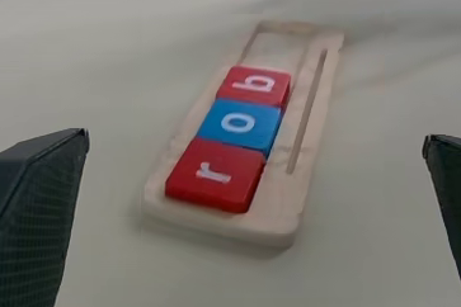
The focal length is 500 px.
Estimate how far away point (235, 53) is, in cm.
27.4
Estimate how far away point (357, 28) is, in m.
0.307
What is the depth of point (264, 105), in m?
0.216
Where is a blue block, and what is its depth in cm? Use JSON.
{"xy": [235, 122], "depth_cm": 20.6}
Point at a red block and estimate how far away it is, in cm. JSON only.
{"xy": [215, 175], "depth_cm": 18.0}
